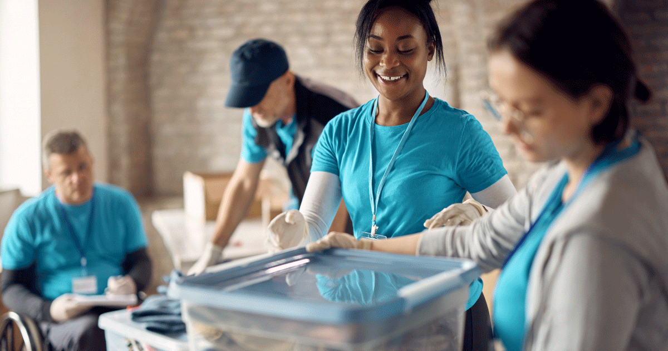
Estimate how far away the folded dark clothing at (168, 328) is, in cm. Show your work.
Endpoints: (145, 327), (185, 328)
Actual span ≈ 11.0 cm
Span in the image = sqrt((185 - 145)^2 + (328 - 327)^2) = 40 px
Focal length ≈ 550 px
Depth = focal length * actual span / span in the image = 550 * 11.0 / 40 = 151.2 cm
